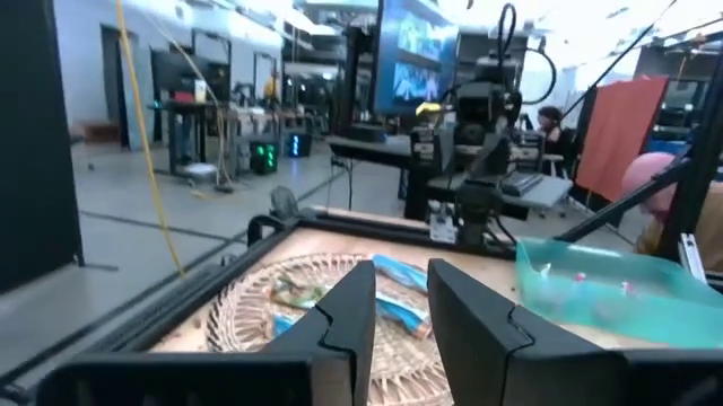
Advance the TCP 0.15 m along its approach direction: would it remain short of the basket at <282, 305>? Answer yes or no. yes
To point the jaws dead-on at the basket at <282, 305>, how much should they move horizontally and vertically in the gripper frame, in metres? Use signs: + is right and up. -0.119, -0.230
